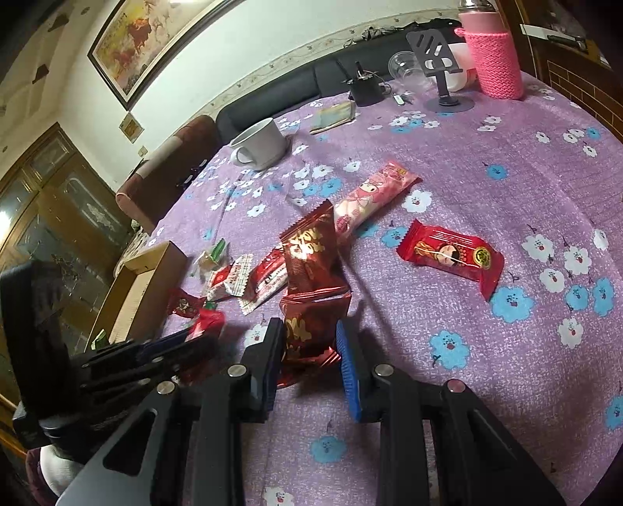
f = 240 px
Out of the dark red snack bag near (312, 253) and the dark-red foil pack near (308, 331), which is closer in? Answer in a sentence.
Pretty sure it's the dark-red foil pack.
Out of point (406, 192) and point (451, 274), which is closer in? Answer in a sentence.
Pretty sure it's point (451, 274).
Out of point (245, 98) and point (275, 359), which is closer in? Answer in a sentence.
Pretty sure it's point (275, 359).
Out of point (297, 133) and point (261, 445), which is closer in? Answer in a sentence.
Pretty sure it's point (261, 445).
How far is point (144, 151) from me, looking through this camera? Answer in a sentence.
It's about 194 centimeters away.
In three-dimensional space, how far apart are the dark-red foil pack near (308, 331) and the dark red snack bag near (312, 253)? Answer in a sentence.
They're about 6 centimeters apart.
